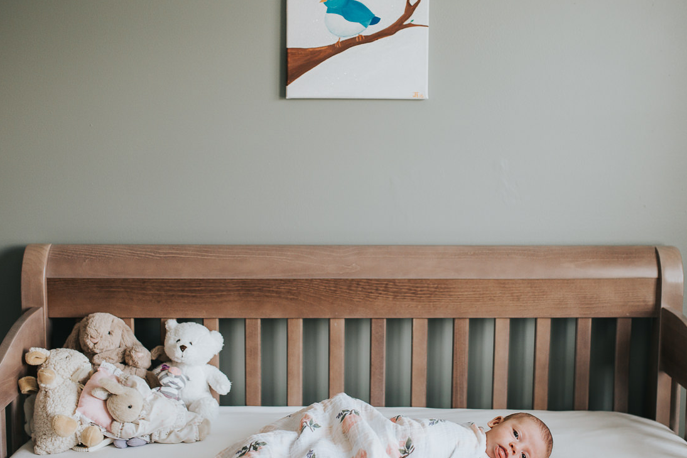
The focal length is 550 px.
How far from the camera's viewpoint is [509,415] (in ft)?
4.44

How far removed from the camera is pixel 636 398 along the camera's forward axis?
159 centimetres

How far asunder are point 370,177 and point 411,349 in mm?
504

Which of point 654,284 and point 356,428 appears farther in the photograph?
point 654,284

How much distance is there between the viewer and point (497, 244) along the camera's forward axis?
1.53 meters

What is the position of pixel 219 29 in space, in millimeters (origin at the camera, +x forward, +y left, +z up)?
(1477, 334, 538)

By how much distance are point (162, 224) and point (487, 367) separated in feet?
3.29

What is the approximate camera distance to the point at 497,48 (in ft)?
4.83

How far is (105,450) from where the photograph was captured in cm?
130

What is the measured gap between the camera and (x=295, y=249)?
1.47m

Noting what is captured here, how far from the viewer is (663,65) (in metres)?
1.47

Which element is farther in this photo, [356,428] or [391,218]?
[391,218]

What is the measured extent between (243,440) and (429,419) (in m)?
0.45

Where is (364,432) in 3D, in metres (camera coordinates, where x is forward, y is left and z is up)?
(1.12, -0.04, -0.41)

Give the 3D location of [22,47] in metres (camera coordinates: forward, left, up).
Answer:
(1.49, 0.86, 0.49)

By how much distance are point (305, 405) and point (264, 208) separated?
0.58 metres

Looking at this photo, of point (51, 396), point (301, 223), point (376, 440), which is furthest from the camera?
point (301, 223)

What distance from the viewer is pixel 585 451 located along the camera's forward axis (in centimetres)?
127

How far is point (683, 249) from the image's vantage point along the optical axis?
152cm

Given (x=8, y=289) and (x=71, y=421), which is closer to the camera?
(x=71, y=421)

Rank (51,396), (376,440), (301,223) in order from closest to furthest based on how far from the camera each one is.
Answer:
1. (376,440)
2. (51,396)
3. (301,223)

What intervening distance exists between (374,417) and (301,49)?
94 centimetres

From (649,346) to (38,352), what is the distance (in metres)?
1.61
